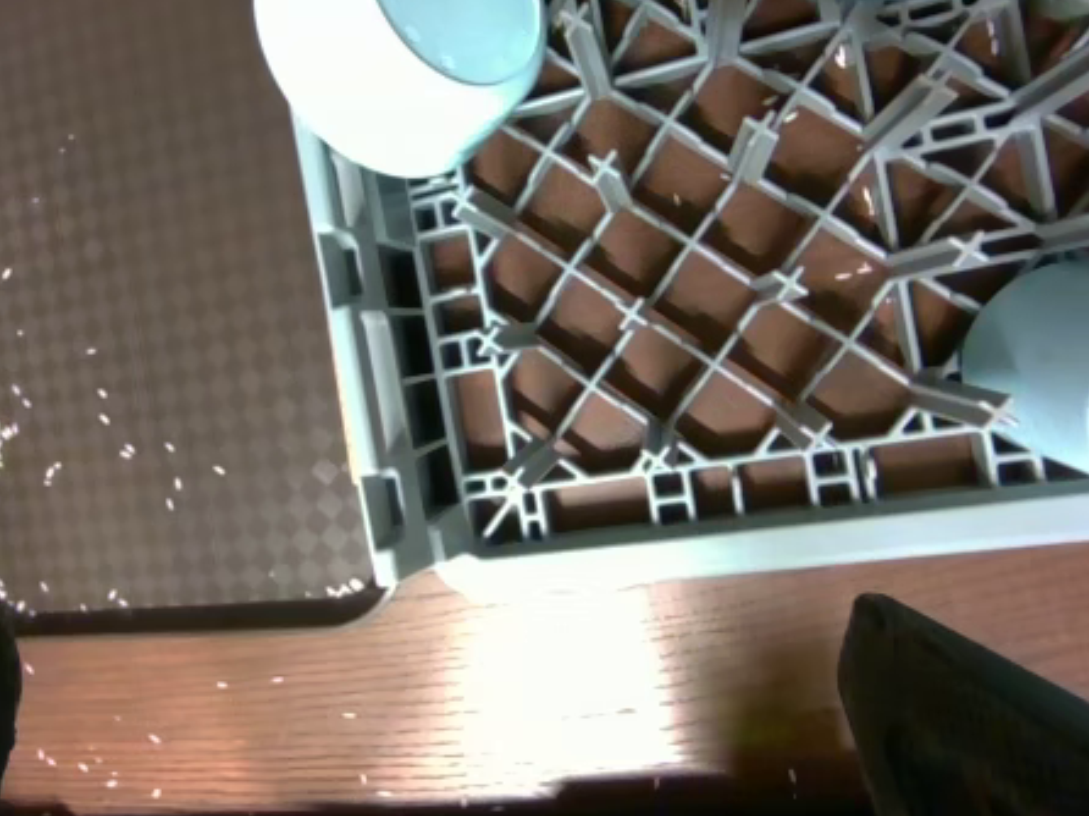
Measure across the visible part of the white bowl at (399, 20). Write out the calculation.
True size ≈ 10.5 cm
Edges: (267, 58), (540, 58)
Size in pixels = 540 - 267 = 273 px
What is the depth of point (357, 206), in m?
0.33
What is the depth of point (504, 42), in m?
0.30
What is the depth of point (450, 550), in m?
0.36
